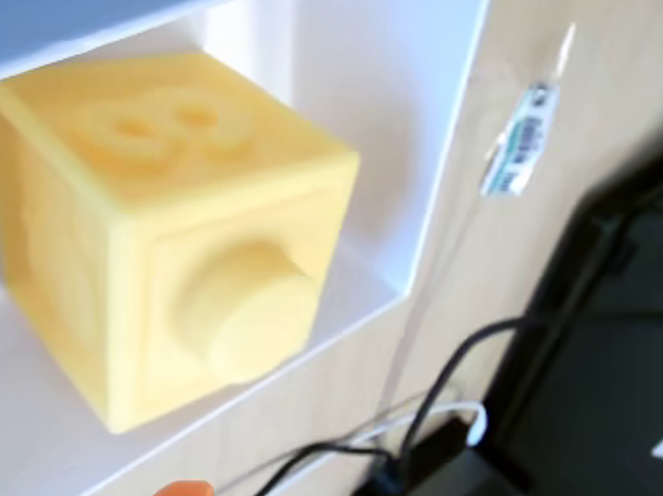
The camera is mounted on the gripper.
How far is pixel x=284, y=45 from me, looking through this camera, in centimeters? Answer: 21.0 centimeters
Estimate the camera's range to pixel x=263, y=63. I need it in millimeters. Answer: 208 millimeters
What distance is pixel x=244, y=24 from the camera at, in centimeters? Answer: 19.5 centimeters
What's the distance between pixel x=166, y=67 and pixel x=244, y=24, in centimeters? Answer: 3.2 centimeters
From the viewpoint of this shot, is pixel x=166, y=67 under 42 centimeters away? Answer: yes
